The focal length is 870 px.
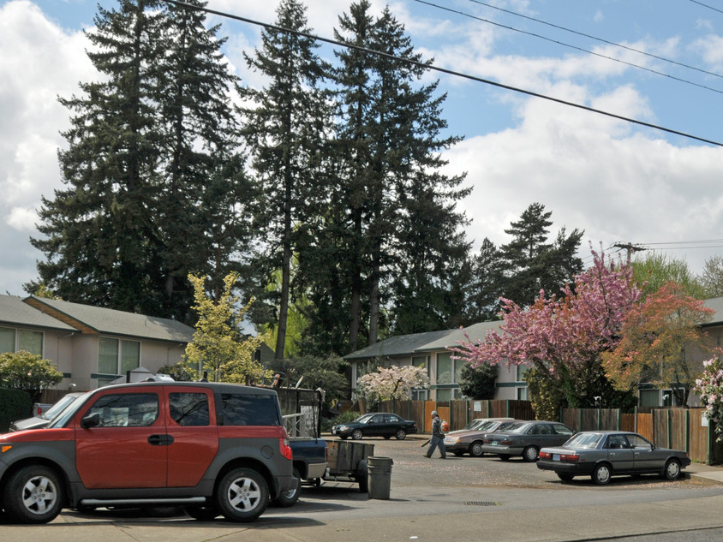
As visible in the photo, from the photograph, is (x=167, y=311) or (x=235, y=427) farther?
(x=167, y=311)

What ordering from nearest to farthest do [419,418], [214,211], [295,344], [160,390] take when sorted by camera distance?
[160,390] → [419,418] → [214,211] → [295,344]

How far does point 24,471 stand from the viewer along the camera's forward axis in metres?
11.3

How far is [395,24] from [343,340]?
83.4ft

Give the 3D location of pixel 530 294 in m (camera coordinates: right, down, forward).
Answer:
(14.33, 1.96, 74.21)

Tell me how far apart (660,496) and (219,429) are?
11.3m

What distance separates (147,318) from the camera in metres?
49.8

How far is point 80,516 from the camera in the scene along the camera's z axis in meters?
12.9

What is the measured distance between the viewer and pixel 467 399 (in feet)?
152

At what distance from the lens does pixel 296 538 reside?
432 inches

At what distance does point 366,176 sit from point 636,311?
3145cm

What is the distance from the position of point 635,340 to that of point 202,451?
2622cm

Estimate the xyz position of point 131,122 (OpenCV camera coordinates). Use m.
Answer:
(-15.80, -10.18, 59.41)

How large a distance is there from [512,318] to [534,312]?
1.05 meters

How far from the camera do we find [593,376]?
3733cm

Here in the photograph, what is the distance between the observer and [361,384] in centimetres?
5442

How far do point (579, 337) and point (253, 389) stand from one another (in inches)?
1066

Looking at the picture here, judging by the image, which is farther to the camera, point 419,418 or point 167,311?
point 167,311

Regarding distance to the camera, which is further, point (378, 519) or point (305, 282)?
point (305, 282)

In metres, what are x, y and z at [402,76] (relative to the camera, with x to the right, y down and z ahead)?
(3.15, -15.11, 67.93)

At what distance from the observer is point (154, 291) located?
61.9 meters

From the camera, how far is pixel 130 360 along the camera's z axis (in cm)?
4445

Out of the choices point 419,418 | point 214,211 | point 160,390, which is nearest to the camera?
point 160,390
